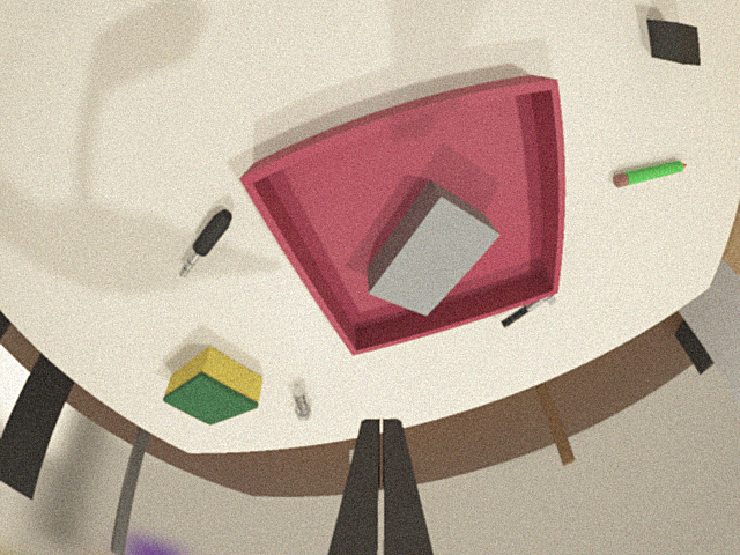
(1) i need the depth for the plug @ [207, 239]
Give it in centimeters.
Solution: about 15.9 centimeters
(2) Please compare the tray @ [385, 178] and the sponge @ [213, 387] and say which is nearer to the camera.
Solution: the tray
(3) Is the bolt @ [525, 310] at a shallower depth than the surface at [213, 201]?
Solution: no
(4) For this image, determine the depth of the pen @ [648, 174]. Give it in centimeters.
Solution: about 14.1 centimeters
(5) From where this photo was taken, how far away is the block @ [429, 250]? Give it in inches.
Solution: about 6.1 inches
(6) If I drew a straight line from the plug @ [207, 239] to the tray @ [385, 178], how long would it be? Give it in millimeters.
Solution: about 108 millimeters
